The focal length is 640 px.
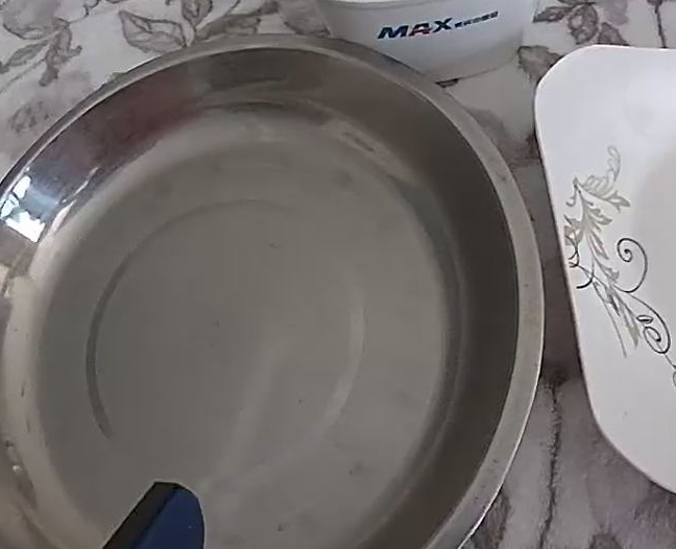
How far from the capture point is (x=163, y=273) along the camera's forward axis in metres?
0.255

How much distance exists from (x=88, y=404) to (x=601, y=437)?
191 mm

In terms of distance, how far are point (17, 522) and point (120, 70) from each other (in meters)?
0.225

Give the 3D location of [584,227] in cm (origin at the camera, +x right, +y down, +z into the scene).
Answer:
(8.2, -1.7, 20.3)

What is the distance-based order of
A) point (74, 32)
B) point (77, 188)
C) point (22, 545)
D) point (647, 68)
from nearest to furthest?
1. point (22, 545)
2. point (647, 68)
3. point (77, 188)
4. point (74, 32)

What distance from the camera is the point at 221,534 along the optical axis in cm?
20.5

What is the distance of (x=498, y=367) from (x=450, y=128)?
0.276ft

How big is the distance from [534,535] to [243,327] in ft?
0.413

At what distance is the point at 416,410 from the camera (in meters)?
0.207

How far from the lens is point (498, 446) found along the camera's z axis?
0.166 metres

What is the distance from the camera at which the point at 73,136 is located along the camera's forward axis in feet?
0.861

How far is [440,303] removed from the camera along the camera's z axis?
0.727 ft

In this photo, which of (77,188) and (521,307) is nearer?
(521,307)

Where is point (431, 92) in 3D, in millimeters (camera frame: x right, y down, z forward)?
(32, -65, 220)

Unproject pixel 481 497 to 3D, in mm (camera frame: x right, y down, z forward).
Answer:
(37, 60, 161)

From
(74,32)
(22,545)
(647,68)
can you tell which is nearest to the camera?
(22,545)

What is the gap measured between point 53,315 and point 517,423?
0.199 metres

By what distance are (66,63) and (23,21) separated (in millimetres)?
80

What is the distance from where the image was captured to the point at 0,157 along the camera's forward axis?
0.314m

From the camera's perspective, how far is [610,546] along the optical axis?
0.173 m

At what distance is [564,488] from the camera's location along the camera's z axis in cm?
18.5

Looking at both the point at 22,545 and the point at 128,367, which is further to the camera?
the point at 128,367
